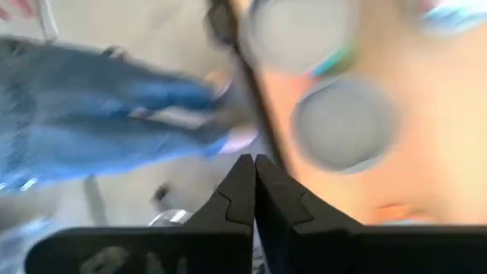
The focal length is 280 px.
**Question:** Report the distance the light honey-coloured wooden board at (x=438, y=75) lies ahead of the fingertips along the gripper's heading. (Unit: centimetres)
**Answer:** 10.0 cm

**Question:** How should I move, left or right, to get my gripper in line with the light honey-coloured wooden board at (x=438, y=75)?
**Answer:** right

